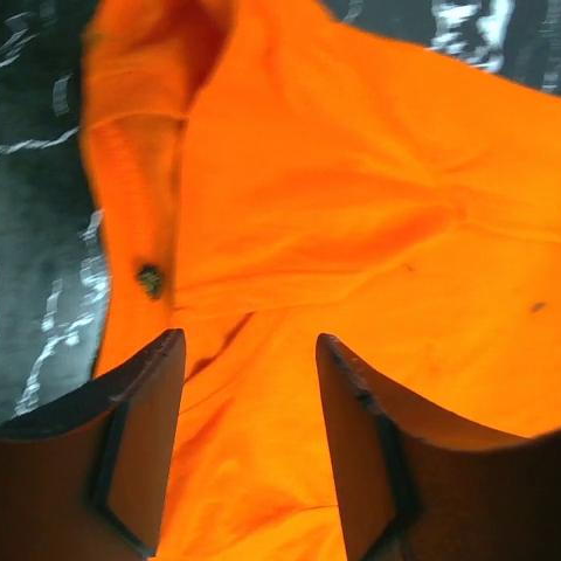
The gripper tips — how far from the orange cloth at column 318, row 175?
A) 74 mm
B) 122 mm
B)
